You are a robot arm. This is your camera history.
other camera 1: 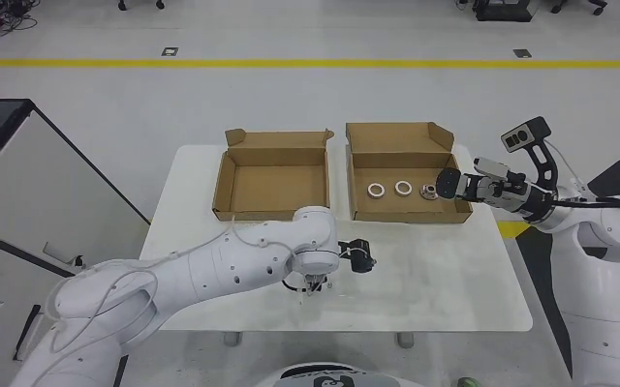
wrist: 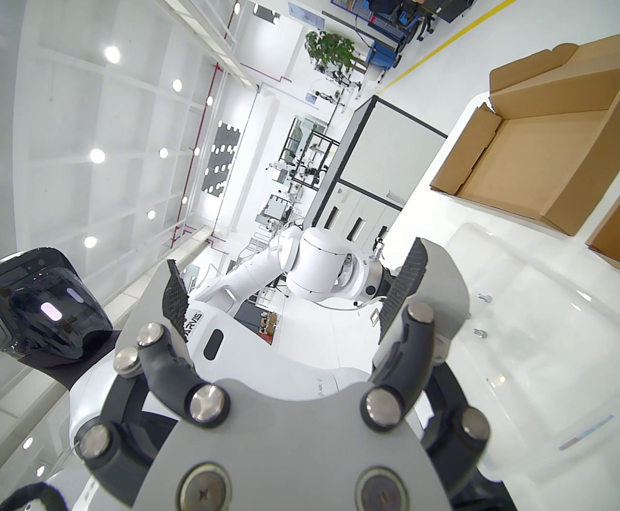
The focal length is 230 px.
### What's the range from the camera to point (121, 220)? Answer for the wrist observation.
4.16 m

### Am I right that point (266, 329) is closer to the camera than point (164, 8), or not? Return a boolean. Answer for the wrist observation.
false

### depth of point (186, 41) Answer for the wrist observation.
3.82 m

